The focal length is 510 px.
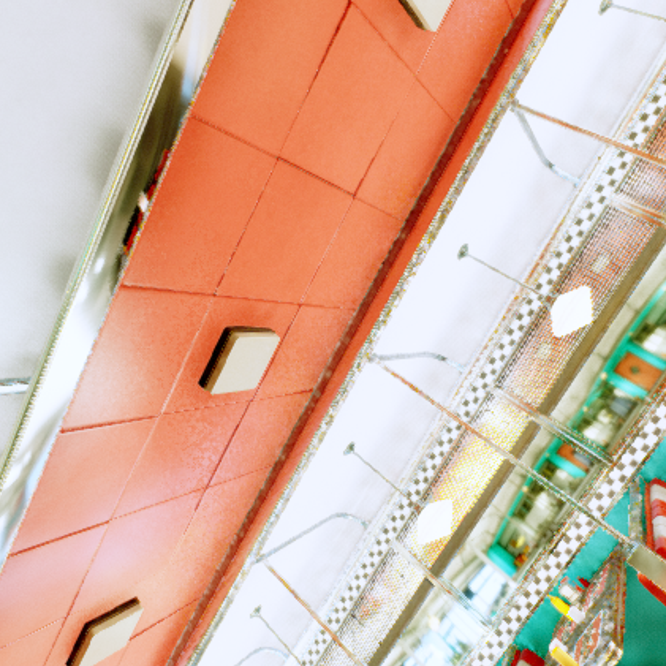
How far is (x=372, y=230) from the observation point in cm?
303

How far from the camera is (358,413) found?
4.25m

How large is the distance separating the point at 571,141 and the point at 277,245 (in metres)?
3.25

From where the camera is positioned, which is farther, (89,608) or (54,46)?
(89,608)

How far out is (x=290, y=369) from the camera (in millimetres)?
3209

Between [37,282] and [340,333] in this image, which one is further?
[340,333]

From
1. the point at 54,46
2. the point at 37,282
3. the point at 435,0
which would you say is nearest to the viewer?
the point at 54,46

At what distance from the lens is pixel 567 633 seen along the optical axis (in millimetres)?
3946

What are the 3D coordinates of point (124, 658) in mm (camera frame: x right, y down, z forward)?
(-1449, 2282, 3703)

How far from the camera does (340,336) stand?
3511 mm

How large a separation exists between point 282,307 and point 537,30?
7.08 feet

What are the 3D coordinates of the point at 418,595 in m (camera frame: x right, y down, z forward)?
(0.90, 2.69, 5.22)

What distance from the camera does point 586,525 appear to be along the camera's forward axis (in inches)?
174

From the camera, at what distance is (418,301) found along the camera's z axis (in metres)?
3.89

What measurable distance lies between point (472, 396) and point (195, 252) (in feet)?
11.8

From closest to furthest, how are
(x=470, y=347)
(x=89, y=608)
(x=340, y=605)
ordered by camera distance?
(x=89, y=608), (x=470, y=347), (x=340, y=605)

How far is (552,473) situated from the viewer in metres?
4.60

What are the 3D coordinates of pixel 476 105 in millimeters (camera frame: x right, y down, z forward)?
(892, -1399, 3023)

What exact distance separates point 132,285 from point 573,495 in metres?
4.23

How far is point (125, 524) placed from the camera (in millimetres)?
2822

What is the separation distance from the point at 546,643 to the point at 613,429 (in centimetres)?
206

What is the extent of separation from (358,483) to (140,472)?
3.04 meters

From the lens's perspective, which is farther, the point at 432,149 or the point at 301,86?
the point at 432,149
